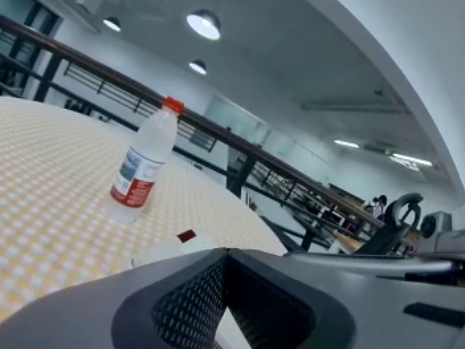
Input: the bottle how wide
Tell me briefly.
Output: Roughly 2.4 in.
Input: So how far away from us is the bottle in this picture? Tell me briefly.
Output: 11.5 in, roughly.
Input: In this picture, how far from the camera is the telephone? Tell me briefly.
Output: Maybe 7.0 in.
